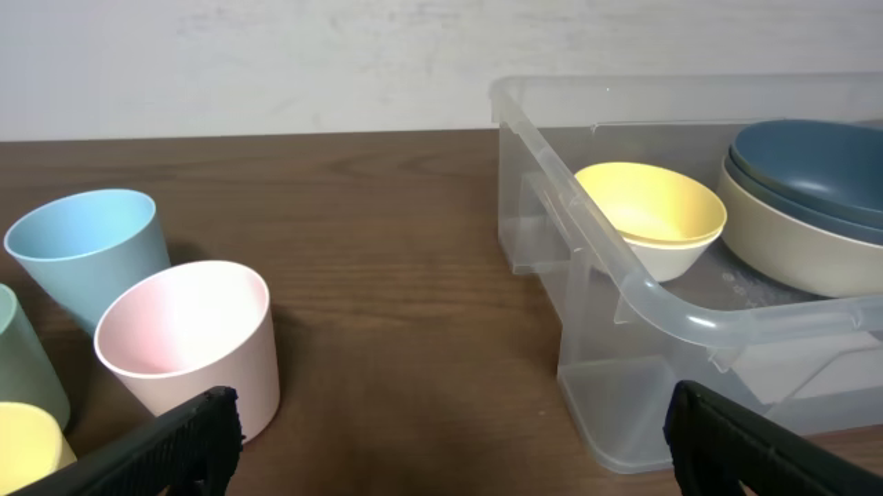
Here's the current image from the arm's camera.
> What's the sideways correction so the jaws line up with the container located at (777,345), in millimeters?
right 125 mm
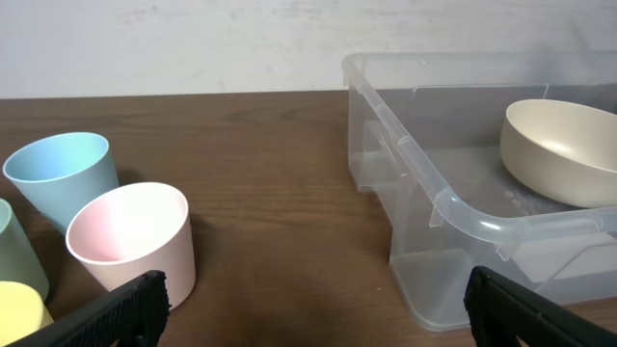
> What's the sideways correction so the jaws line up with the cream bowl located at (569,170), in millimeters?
right 258 mm
